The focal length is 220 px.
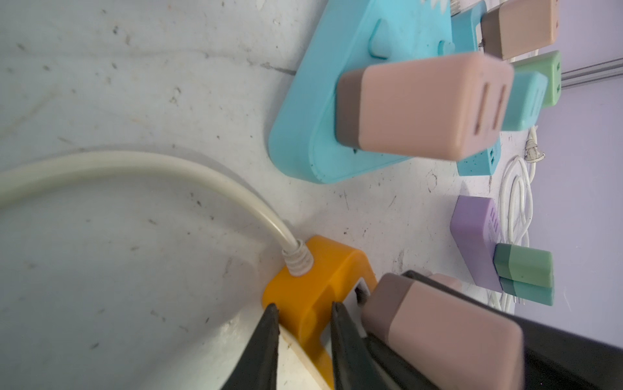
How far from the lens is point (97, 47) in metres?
0.069

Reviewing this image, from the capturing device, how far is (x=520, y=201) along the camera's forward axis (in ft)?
1.699

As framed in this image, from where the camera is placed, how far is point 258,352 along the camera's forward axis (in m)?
0.067

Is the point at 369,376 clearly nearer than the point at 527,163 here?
Yes

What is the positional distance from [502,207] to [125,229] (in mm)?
514

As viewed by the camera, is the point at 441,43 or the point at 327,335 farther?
the point at 441,43

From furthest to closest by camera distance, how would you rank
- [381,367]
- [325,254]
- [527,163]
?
[527,163] > [325,254] > [381,367]

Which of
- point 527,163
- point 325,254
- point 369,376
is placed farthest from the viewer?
point 527,163

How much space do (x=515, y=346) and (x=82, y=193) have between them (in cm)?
13.8

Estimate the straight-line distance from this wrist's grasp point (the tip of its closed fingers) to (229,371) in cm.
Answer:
4.4

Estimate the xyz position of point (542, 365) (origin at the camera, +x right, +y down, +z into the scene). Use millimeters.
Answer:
(82, 56, 75)

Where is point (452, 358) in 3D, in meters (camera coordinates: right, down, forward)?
(0.044, 0.047, 0.066)

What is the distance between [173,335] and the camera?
0.086 metres

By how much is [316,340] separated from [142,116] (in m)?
0.104

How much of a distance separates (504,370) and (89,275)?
0.127 metres

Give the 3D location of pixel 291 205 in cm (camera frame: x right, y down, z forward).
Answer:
(-0.8, 0.7, 11.8)

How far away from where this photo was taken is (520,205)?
0.519m

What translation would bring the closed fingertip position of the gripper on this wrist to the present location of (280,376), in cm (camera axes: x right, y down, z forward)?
(-1.3, 4.2, 2.4)

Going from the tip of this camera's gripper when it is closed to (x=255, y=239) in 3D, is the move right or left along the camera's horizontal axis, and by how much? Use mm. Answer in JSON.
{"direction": "left", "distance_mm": 23}

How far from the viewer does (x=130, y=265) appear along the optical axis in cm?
7.7

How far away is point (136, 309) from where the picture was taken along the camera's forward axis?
79 mm

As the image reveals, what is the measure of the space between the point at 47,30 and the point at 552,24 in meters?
0.300

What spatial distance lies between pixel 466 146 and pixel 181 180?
0.096m

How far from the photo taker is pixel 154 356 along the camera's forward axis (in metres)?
0.083

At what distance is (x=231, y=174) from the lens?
0.097 m

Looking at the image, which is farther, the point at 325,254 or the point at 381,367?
the point at 325,254

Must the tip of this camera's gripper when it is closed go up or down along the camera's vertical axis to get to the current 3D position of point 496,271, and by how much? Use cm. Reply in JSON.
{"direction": "down", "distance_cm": 4.3}
